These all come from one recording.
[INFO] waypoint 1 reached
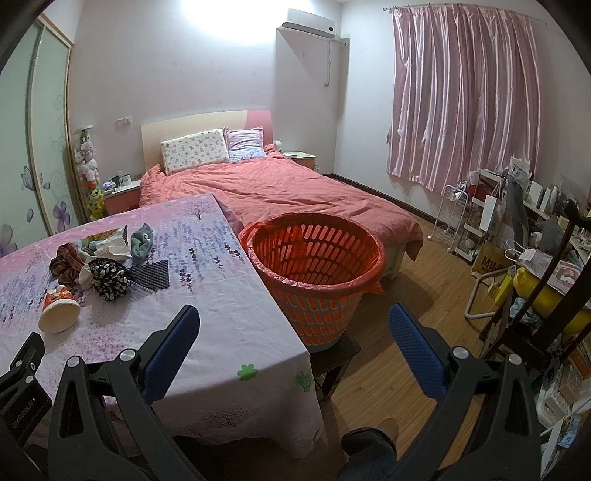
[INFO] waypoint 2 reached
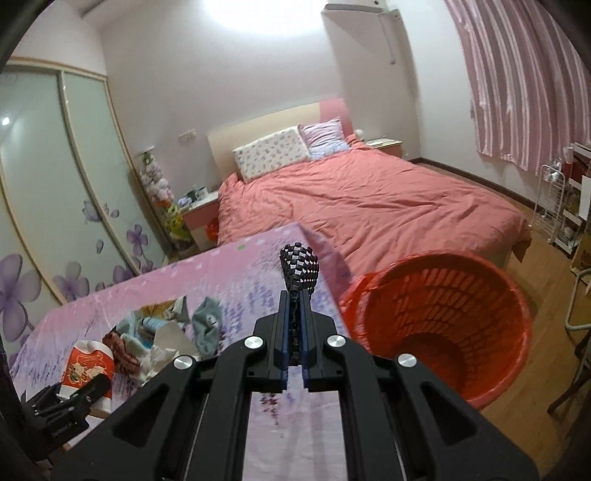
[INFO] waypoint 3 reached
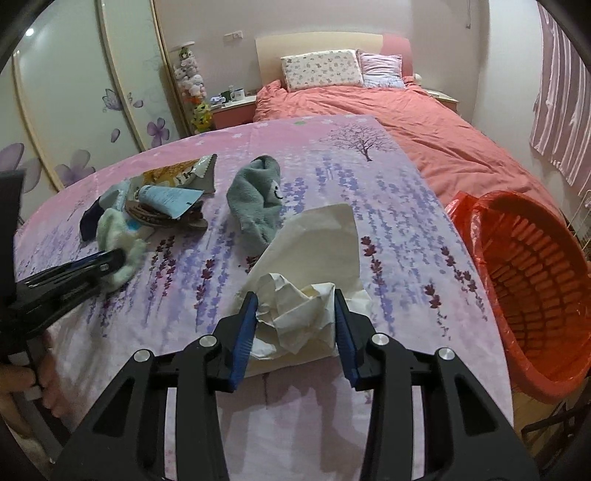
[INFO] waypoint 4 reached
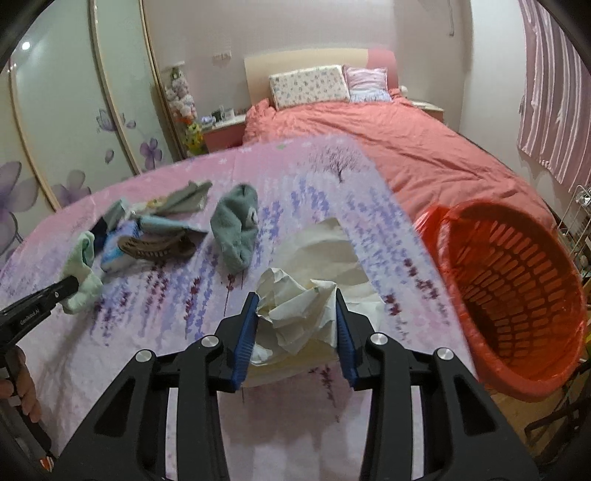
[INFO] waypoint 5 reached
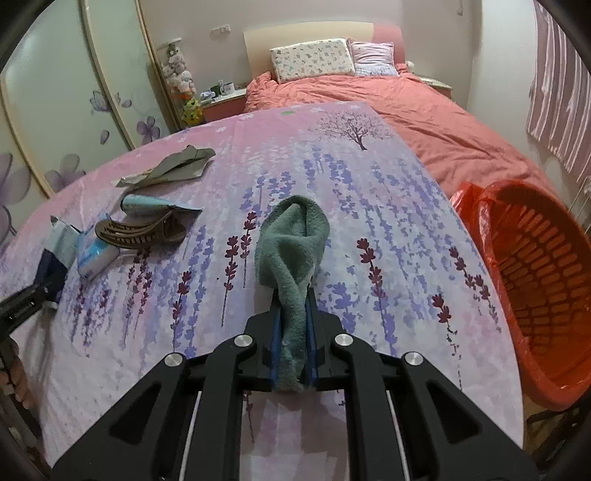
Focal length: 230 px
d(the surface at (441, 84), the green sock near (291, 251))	2.71 m.
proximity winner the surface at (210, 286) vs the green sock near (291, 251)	The green sock near (291, 251).
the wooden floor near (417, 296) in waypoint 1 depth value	1.30 m.
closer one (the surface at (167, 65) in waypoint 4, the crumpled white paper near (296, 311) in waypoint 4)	The crumpled white paper near (296, 311) in waypoint 4.
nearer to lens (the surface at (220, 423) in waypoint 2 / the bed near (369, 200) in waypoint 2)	The surface at (220, 423) in waypoint 2.
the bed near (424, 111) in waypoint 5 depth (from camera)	0.98 m.
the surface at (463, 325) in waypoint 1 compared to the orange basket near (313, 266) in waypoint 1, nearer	The orange basket near (313, 266) in waypoint 1.
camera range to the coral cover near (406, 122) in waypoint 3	1.03 m.
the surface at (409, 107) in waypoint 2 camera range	2.40 m.
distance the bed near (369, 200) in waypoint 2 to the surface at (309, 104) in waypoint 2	1.62 m.
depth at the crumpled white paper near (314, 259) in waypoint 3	0.13 m.
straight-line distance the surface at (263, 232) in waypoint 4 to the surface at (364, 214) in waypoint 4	0.11 m.
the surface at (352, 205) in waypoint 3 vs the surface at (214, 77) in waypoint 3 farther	The surface at (214, 77) in waypoint 3.
